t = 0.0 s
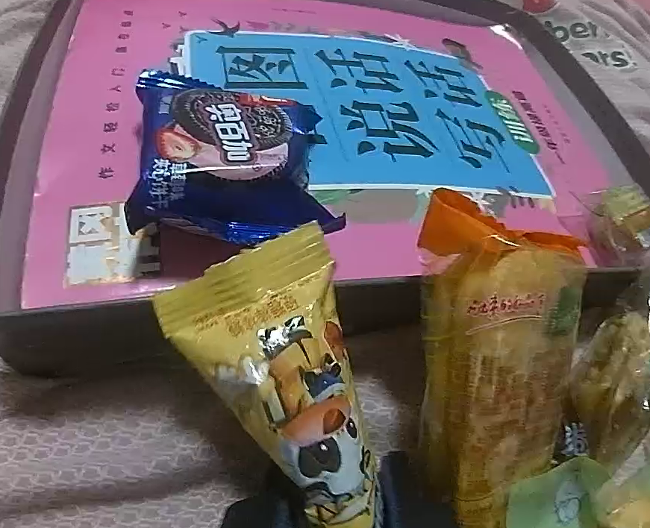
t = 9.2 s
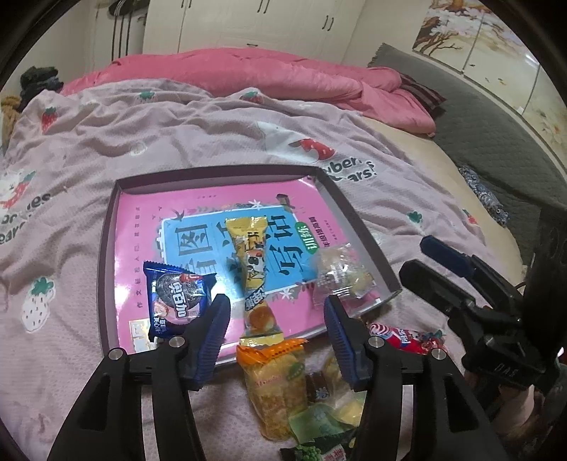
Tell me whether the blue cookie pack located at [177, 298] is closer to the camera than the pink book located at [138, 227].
yes
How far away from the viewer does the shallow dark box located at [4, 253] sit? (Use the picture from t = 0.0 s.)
~0.108 meters
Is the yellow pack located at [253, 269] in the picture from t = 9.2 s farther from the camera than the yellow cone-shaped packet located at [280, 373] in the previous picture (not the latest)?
yes
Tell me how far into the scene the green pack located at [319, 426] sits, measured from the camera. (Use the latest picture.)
~0.137 meters
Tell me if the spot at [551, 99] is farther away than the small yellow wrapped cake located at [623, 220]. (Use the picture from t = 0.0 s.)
yes
